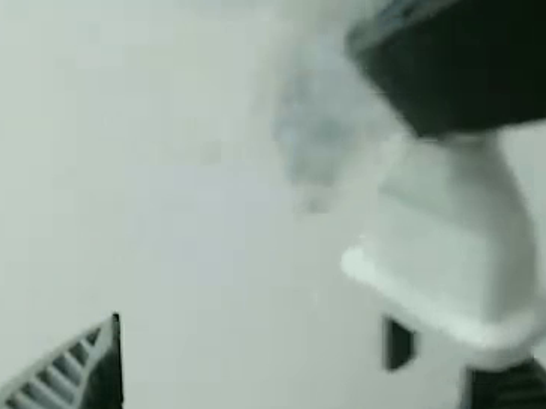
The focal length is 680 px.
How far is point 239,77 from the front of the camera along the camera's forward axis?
468mm

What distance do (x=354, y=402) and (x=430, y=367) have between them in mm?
66

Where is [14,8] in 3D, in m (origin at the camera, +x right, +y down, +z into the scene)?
(-0.167, -0.127, 0.427)

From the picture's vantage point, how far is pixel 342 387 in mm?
543

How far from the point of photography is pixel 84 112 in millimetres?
452

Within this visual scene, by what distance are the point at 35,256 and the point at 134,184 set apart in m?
0.089

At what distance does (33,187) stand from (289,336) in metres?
0.222

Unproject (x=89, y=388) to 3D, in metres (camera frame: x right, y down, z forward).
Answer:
(-0.028, 0.028, 0.100)

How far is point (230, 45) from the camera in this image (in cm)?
46.1

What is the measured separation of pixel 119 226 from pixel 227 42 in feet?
0.487

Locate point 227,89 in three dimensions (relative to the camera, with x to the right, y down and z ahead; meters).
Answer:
(-0.031, -0.079, 0.468)

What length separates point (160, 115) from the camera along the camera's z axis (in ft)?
1.518

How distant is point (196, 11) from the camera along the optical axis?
0.451 meters

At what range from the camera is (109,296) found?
0.488 metres

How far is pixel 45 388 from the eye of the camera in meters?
0.098

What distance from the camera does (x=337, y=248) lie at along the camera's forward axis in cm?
51.4

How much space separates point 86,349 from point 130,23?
372 millimetres

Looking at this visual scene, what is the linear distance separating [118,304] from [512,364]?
41.2 centimetres
